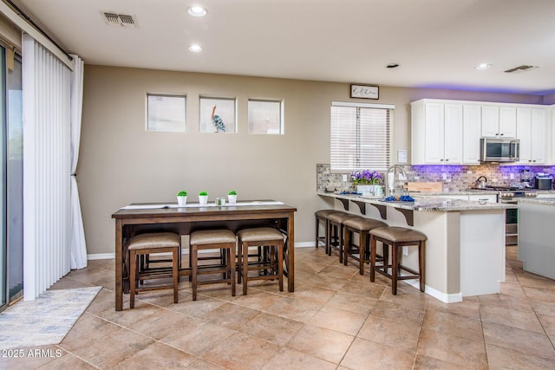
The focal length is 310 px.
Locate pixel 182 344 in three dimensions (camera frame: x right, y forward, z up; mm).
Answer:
(-644, 2125, -1082)

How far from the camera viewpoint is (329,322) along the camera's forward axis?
2.44 m

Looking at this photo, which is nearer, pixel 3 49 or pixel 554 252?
pixel 3 49

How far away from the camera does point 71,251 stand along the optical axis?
3893 mm

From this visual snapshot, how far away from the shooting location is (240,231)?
10.4 feet

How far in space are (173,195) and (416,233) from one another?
3.24 meters

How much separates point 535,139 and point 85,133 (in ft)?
24.0

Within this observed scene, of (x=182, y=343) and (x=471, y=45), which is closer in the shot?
(x=182, y=343)

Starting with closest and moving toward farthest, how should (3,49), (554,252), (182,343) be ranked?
(182,343)
(3,49)
(554,252)

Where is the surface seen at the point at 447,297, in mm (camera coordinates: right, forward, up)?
(1519, 2793, -1005)

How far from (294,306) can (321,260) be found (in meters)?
1.55

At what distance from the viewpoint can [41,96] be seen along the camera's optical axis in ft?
10.2

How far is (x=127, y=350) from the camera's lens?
2053 mm

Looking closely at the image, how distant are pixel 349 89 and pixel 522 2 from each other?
2652 mm

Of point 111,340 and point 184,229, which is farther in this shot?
point 184,229

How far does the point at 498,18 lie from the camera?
2.96 meters

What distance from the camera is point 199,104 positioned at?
461 centimetres

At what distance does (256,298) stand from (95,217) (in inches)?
108

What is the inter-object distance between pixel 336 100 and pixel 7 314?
4.77 meters

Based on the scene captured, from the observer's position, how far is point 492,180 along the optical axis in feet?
18.9

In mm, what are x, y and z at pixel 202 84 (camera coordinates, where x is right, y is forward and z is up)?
(-1103, 4609, 1480)

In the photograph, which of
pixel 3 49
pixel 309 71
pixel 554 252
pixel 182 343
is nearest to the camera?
pixel 182 343

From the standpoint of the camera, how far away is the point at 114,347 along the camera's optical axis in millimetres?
2096
